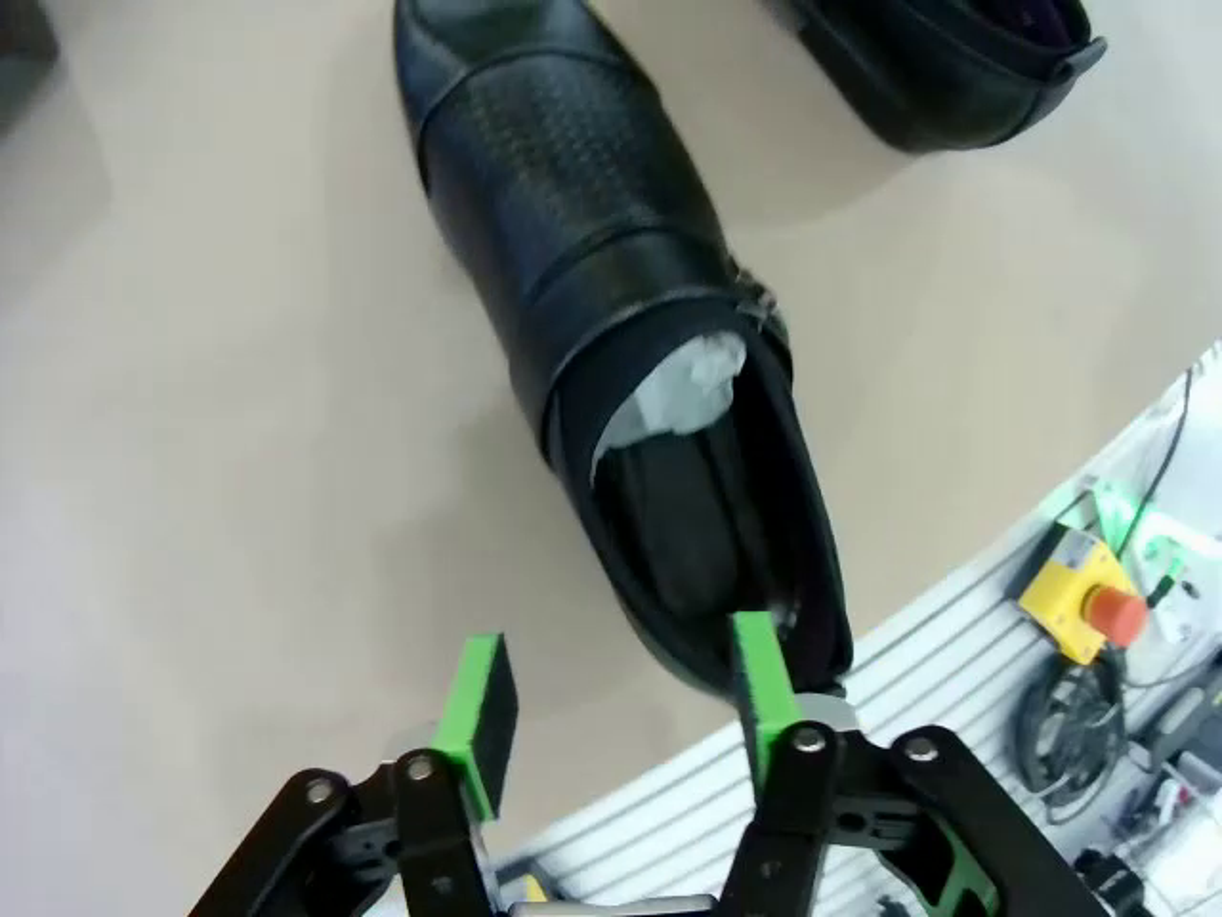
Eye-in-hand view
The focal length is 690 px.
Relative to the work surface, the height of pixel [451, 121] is 43 mm.
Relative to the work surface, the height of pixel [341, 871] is 168 mm.
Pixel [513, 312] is 69 mm above the work surface.
